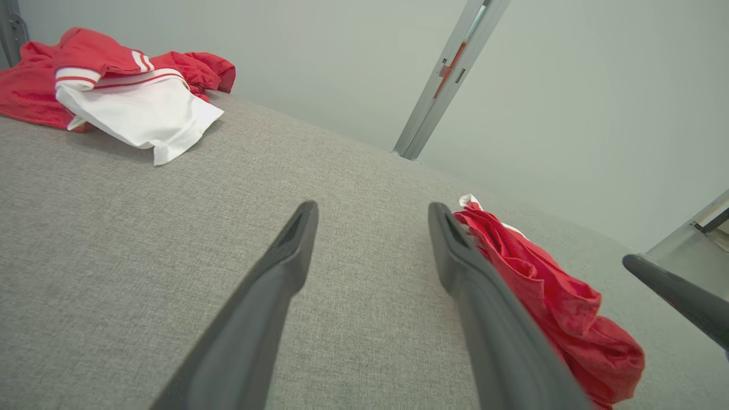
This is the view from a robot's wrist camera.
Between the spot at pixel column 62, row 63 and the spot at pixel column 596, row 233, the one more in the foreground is the spot at pixel column 62, row 63.
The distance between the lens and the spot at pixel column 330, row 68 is 66.4 centimetres.
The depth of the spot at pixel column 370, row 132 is 75.7 centimetres.
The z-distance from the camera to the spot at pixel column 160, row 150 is 24.3 centimetres.
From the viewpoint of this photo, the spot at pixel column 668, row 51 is 61.2 centimetres away.
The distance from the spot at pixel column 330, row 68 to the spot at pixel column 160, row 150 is 50.6 centimetres.
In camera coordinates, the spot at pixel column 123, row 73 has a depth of 25.1 centimetres.
